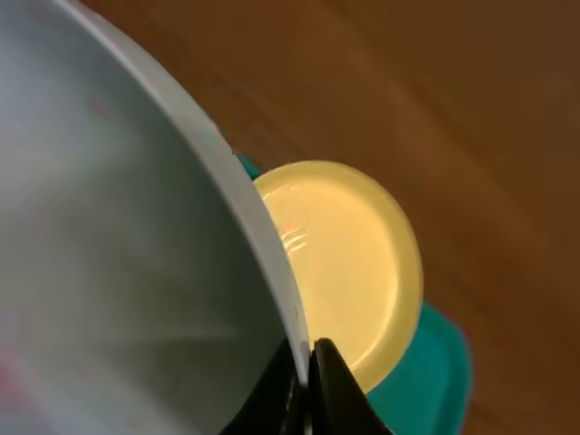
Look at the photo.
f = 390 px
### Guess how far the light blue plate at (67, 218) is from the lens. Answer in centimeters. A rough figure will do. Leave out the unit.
13

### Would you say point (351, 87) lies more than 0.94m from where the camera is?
No

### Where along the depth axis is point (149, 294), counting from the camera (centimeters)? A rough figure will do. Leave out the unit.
13

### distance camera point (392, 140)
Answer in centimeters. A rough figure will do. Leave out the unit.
40

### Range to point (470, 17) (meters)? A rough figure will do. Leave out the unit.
0.39

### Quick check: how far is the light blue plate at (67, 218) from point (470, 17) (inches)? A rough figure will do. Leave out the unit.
17

